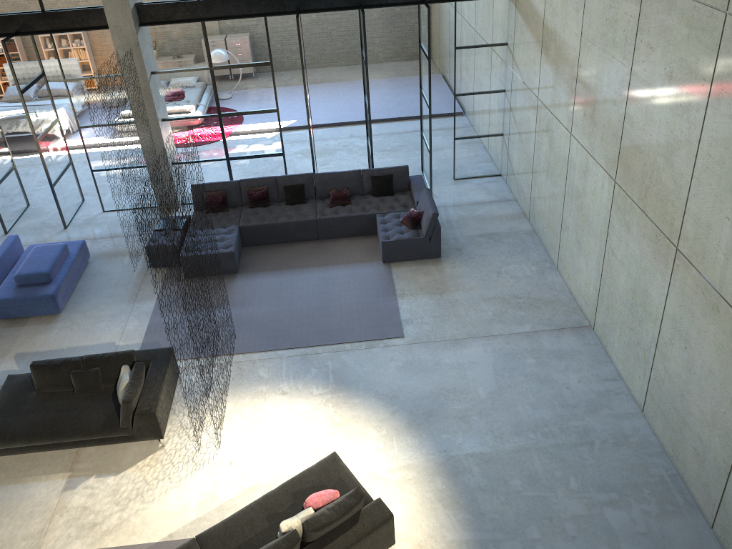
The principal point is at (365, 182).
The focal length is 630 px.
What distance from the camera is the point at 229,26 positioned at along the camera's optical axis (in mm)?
10680

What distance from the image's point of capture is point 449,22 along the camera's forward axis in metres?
16.2

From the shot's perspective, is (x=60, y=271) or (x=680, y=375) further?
(x=60, y=271)

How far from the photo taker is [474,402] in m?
7.47

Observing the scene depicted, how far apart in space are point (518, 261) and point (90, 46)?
7.96 m

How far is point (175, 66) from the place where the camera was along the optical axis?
10922 millimetres

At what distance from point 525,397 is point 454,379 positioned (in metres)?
0.87

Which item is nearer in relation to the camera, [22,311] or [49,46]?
[22,311]

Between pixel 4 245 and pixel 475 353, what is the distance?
758 centimetres

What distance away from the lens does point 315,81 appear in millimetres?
18161

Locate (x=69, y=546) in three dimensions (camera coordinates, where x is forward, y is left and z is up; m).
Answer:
(6.19, 2.93, -3.59)

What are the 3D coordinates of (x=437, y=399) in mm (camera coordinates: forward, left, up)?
(7556, -857, -2607)

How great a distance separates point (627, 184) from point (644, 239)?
0.66 metres

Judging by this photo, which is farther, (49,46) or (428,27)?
(49,46)

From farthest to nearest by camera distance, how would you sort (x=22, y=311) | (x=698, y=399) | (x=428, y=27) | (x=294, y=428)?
(x=428, y=27) → (x=22, y=311) → (x=294, y=428) → (x=698, y=399)

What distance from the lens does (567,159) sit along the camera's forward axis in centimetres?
882

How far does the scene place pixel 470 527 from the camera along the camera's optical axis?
6.13 metres

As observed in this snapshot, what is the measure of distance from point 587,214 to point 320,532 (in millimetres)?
5084

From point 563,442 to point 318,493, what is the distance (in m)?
2.83

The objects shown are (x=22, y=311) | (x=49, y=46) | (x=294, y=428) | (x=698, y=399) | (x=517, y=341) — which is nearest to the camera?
(x=698, y=399)

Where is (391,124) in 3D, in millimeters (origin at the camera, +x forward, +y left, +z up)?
(15085, -610, 1415)

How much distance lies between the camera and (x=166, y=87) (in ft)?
36.4

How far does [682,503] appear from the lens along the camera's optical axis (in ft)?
20.4
